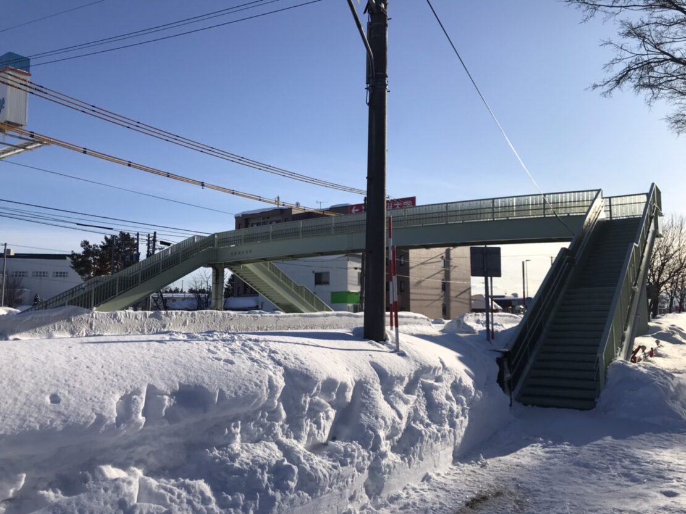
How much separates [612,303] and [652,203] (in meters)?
9.63

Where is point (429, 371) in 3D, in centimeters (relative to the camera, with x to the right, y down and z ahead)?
(117, 155, 768)

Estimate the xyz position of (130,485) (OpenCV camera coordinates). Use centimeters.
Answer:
(-147, 159, 396)

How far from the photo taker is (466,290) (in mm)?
73500

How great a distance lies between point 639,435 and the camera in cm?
819

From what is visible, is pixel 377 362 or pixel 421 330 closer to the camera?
pixel 377 362

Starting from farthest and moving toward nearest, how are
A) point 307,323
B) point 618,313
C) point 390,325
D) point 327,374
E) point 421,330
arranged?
point 307,323 → point 421,330 → point 618,313 → point 390,325 → point 327,374

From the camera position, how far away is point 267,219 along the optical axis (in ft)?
249

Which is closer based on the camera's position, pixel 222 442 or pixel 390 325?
pixel 222 442

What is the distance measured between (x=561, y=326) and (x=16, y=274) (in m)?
77.9

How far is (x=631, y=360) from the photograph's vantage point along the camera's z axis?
13508 mm

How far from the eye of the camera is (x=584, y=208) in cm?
2284

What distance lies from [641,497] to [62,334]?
15.8 meters

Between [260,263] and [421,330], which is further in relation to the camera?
[260,263]

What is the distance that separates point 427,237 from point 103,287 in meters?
15.8

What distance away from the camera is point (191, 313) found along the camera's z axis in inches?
762

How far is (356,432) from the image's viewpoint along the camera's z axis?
579 centimetres

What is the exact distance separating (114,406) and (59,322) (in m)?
14.5

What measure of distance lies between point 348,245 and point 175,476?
84.1ft

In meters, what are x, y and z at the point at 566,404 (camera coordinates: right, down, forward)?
(3.84, 2.54, 9.82)

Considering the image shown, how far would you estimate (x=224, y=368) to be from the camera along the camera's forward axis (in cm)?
532

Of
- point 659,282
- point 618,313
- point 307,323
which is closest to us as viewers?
point 618,313

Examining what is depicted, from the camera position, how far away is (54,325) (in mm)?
16812
